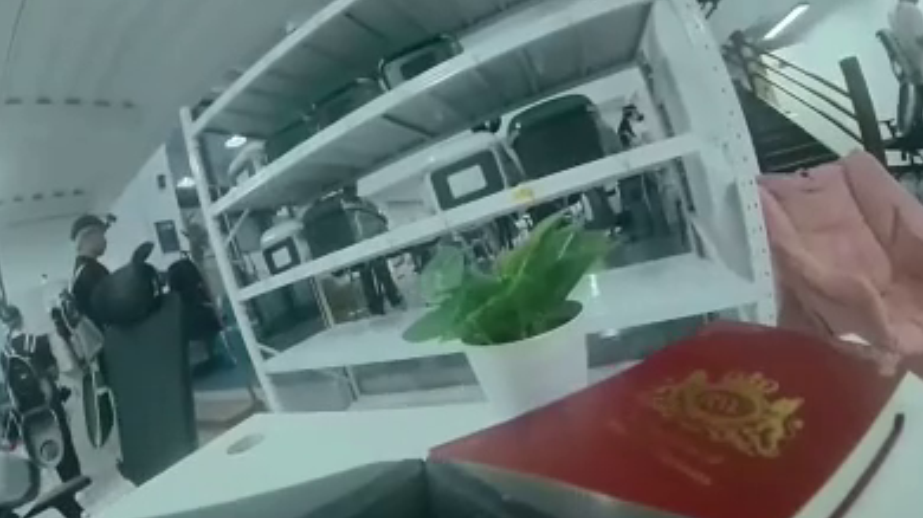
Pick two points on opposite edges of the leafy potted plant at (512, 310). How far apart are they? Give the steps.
True size ≈ 12.7 cm
Edge pixels: (428, 297), (577, 321)
Size in the image = sqrt((577 - 428)^2 + (321 - 297)^2) = 151 px
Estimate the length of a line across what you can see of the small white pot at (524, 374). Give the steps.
True size ≈ 8.6 cm
Edge pixels: (482, 383), (584, 348)
Size in the image = sqrt((584 - 482)^2 + (383 - 348)^2) = 108 px
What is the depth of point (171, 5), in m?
1.533
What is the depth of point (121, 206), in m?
3.582
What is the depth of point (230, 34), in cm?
196.4
